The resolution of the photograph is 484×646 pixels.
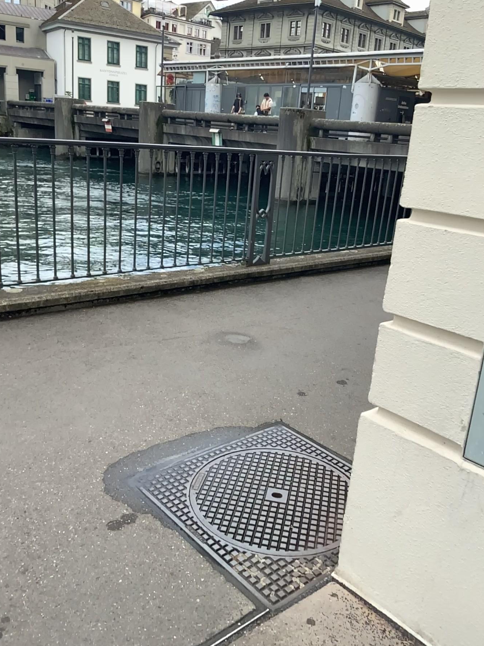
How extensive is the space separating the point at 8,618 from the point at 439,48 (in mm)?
1817

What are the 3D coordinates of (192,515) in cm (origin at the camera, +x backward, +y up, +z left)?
(-206, -68, 17)

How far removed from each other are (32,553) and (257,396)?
145 cm

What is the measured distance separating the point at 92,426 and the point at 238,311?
1892 millimetres

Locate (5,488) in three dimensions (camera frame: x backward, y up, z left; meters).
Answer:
(-2.11, -0.60, 0.86)

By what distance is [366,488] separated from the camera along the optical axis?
168 centimetres

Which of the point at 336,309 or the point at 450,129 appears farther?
the point at 336,309

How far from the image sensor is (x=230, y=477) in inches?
90.3

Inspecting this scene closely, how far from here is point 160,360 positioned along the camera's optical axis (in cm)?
332

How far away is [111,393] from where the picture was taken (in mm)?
2893

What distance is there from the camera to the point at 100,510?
205cm

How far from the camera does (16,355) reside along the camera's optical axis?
323 cm

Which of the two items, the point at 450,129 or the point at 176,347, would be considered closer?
the point at 450,129

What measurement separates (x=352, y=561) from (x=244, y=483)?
2.00ft

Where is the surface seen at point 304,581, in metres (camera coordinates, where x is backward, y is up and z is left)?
(-1.78, -0.78, -0.19)

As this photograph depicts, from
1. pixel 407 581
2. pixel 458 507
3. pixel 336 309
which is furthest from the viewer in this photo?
pixel 336 309

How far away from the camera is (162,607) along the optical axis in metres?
1.65

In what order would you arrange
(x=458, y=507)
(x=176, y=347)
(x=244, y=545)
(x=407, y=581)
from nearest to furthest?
(x=458, y=507) < (x=407, y=581) < (x=244, y=545) < (x=176, y=347)

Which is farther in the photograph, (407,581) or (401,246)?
(407,581)

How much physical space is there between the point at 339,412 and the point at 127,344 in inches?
53.5

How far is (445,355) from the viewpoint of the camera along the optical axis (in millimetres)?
1425

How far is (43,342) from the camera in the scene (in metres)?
3.44

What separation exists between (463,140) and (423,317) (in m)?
0.43
